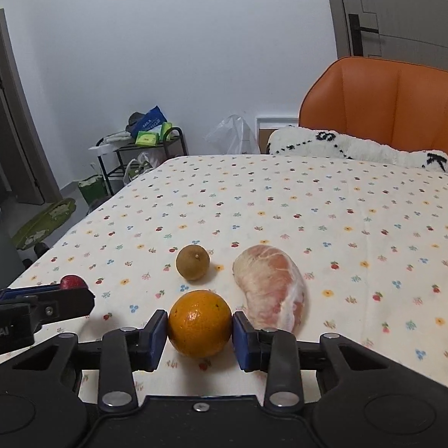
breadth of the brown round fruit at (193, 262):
1.1 inches
